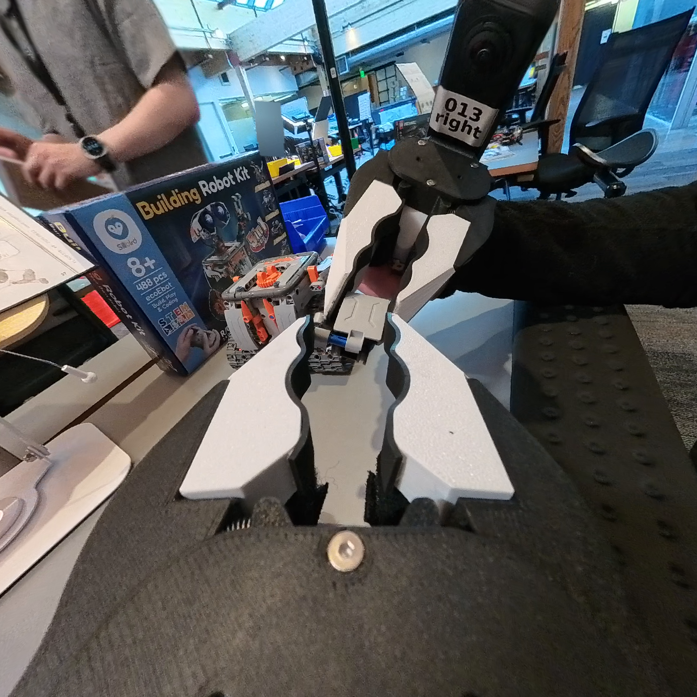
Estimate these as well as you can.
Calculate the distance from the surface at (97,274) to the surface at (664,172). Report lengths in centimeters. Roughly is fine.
394
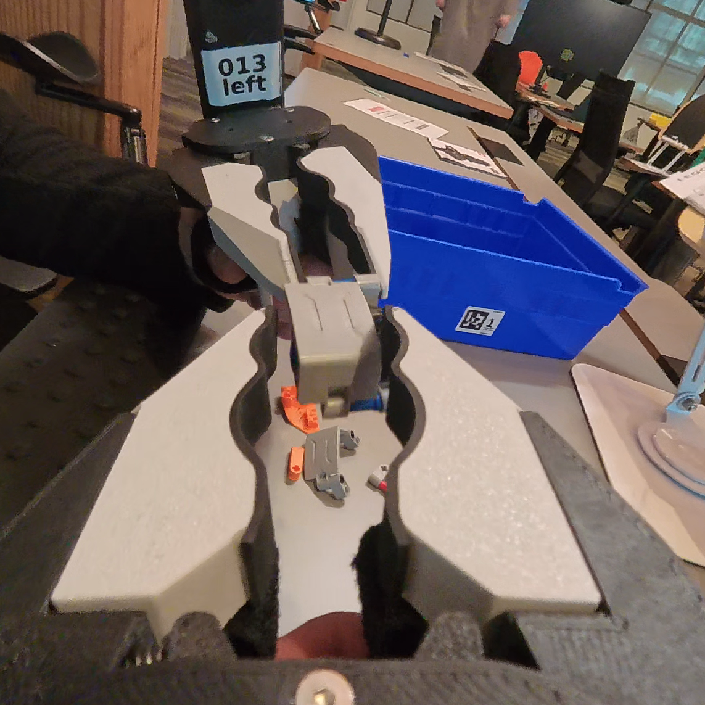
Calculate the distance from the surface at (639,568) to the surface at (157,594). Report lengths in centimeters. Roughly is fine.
6
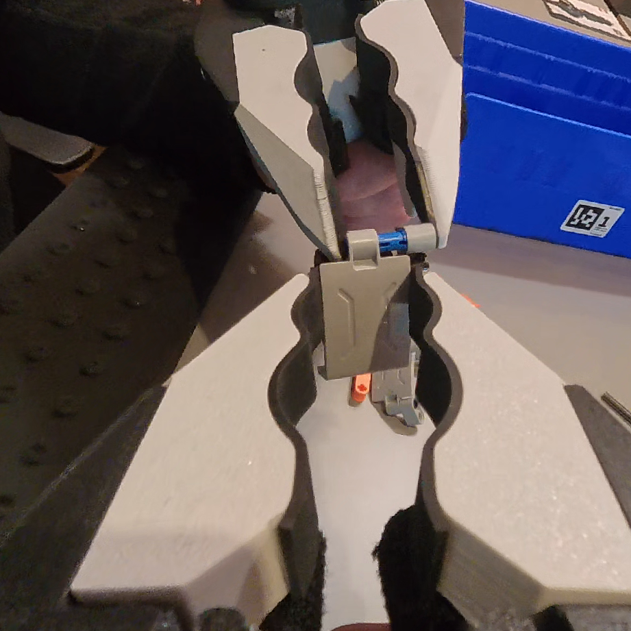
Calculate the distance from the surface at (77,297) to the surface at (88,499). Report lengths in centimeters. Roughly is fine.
22
